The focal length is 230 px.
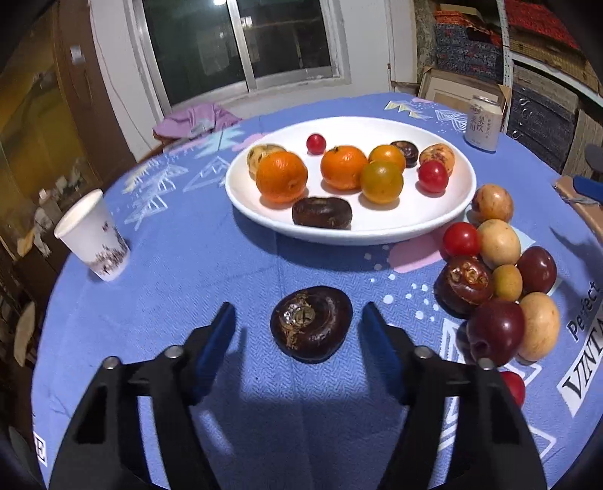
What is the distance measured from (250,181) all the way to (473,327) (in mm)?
232

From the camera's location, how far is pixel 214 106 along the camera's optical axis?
2.778 ft

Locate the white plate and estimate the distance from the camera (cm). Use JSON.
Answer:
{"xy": [264, 218], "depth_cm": 15.5}

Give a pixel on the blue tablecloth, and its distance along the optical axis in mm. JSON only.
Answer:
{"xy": [196, 264], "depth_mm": 190}

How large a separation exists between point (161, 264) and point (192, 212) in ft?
0.259

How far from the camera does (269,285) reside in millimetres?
162

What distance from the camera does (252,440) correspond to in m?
0.091

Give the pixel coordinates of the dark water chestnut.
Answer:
(311, 323)

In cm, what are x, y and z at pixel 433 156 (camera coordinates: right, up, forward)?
(13.5, 9.1, 19.0)

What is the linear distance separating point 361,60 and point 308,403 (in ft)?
5.169

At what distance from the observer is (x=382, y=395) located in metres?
0.100

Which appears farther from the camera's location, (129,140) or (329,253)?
(129,140)

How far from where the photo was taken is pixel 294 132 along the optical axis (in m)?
0.293

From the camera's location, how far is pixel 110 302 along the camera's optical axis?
171mm

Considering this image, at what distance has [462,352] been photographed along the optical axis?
10.3cm

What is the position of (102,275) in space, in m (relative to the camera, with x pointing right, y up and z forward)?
(-0.217, -0.030, 0.188)

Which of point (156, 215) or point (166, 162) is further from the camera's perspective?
point (166, 162)

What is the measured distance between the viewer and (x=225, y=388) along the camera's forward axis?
0.375ft

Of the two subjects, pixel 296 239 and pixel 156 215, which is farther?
pixel 156 215

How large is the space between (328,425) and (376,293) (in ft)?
0.289
